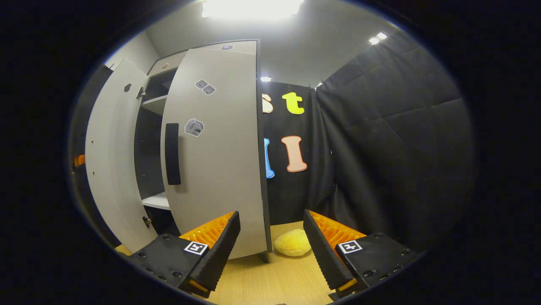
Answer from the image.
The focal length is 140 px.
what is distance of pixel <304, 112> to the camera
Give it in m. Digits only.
1.113

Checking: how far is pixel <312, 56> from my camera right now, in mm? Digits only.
1474

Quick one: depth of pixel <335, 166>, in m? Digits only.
1.023

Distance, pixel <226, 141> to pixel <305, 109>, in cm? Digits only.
100.1

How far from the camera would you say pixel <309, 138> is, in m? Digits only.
1.074

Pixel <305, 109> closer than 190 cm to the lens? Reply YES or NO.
YES

